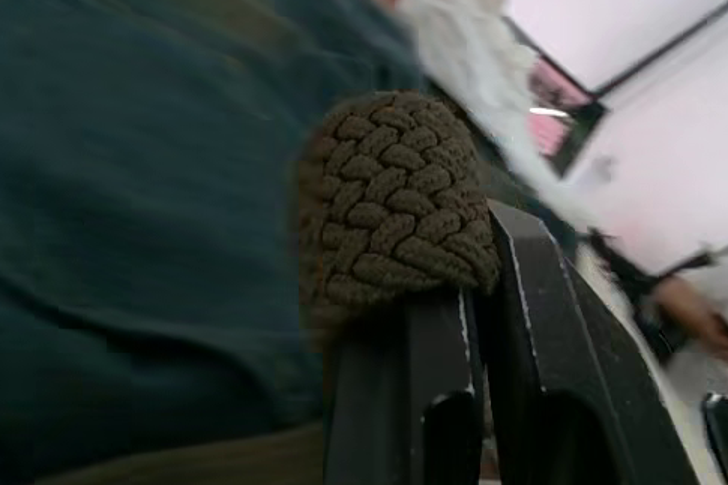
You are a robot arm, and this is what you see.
required jaw opening for the brown weave seen at [391, 203]	24 millimetres
